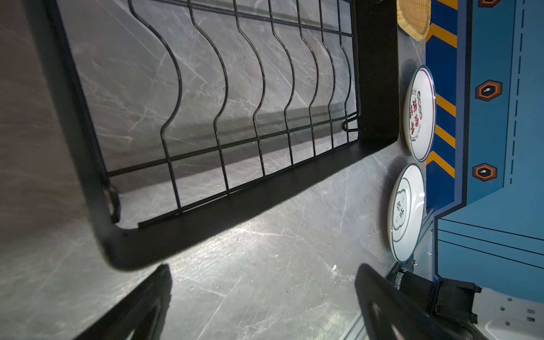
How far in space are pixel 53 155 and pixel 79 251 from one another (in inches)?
2.18

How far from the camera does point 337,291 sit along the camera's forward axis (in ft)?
0.98

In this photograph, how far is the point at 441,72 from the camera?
0.53 meters

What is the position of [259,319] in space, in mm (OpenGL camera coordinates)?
(-7, -155, -207)

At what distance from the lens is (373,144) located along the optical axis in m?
0.22

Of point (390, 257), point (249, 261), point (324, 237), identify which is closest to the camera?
point (249, 261)

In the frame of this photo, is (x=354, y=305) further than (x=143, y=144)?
Yes

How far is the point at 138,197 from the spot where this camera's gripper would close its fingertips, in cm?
10.2

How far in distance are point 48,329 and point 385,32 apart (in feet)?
1.21

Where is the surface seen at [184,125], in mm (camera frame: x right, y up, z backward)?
(-63, 30, -147)

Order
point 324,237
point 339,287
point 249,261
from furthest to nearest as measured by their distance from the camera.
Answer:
point 339,287
point 324,237
point 249,261

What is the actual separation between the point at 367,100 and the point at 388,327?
0.768 ft

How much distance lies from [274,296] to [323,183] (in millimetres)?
142

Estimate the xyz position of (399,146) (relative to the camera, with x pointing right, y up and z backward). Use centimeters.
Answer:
(29.4, 4.3, -42.0)

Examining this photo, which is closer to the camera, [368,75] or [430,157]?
[368,75]

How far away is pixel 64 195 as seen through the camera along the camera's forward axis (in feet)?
0.37

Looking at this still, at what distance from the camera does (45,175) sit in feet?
0.35

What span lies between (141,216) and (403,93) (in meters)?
0.52

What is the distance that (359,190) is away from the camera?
0.32 metres

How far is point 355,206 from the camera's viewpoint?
319 millimetres

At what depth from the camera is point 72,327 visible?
117mm

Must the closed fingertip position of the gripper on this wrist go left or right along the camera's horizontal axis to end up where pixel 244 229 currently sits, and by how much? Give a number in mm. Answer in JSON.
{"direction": "left", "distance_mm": 22}

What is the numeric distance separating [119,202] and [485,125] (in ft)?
2.51

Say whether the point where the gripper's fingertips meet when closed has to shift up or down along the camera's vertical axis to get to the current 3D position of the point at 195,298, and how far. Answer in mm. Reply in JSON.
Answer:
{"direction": "down", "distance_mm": 55}

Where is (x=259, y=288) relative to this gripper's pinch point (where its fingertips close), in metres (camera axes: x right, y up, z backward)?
(-0.007, -0.072, -0.110)

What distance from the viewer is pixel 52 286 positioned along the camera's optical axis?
0.11 metres

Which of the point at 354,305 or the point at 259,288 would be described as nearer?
the point at 259,288
